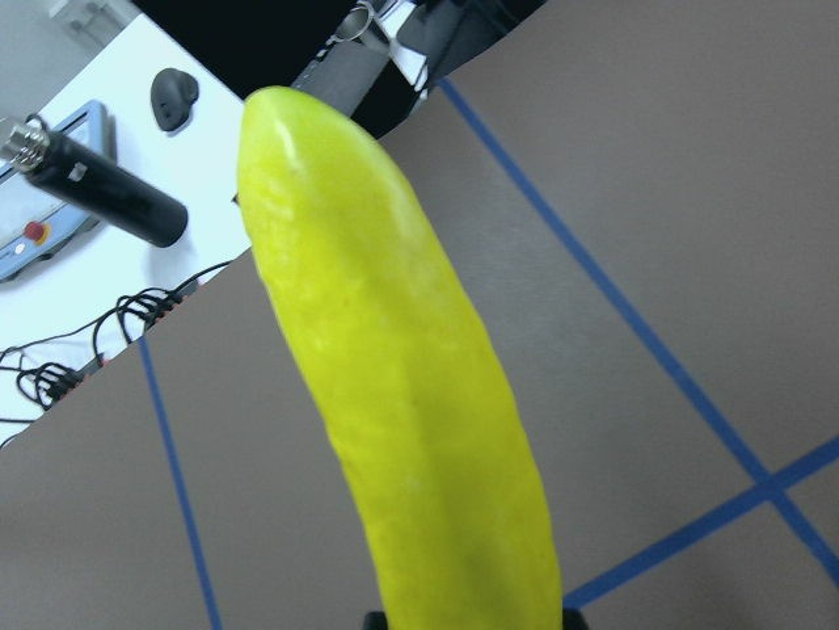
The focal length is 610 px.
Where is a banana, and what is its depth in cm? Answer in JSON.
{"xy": [383, 327], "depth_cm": 11.3}
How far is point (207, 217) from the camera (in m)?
0.79
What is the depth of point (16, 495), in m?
0.63
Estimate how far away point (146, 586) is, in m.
0.52
